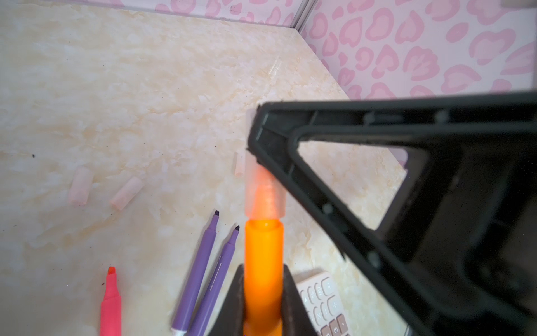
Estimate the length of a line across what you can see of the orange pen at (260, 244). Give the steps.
True span: about 1.5 cm
Endpoints: (245, 244), (283, 245)
Span in the image = sqrt((283 - 245)^2 + (245 - 244)^2) = 38 px
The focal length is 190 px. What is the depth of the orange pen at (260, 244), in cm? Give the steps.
Depth = focal length * true span / span in the image = 190 * 1.5 / 38 = 7.5 cm
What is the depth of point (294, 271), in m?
0.270
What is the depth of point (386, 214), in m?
0.076
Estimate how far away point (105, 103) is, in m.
0.259
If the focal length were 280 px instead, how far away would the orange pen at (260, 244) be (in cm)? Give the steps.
Depth = focal length * true span / span in the image = 280 * 1.5 / 38 = 11.1 cm
